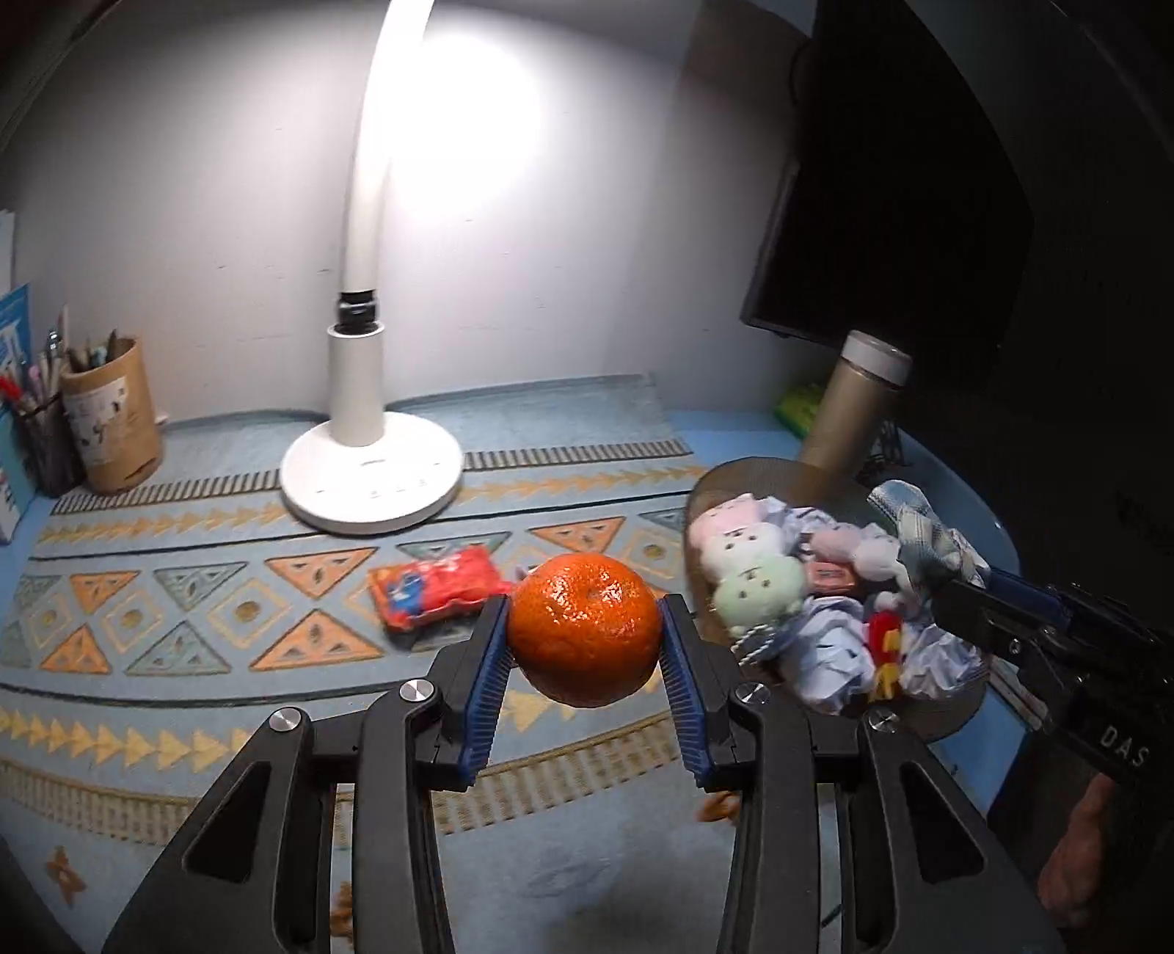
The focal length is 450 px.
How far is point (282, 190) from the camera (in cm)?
25.5
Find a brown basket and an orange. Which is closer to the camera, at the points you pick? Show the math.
Brown basket: pixel (742, 478), depth ~ 34.8 cm
Orange: pixel (584, 639), depth ~ 9.7 cm
Compare the depths: 9.7 < 34.8
Closer to the camera: orange
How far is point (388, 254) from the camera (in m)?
0.34
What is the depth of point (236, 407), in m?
0.35
